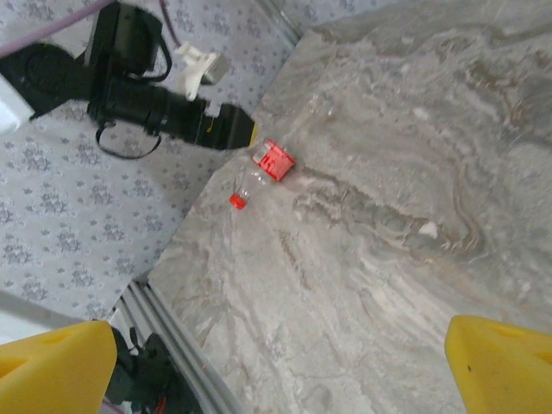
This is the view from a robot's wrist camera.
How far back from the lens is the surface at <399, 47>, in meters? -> 0.559 m.
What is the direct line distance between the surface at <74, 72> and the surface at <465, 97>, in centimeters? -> About 45.4 cm, straight-line.
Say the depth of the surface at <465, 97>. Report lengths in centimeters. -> Maybe 42.5 cm.
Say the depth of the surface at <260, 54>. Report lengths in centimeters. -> 83.8 cm from the camera.
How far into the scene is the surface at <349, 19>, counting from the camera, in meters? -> 0.713 m.
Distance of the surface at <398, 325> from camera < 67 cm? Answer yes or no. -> yes
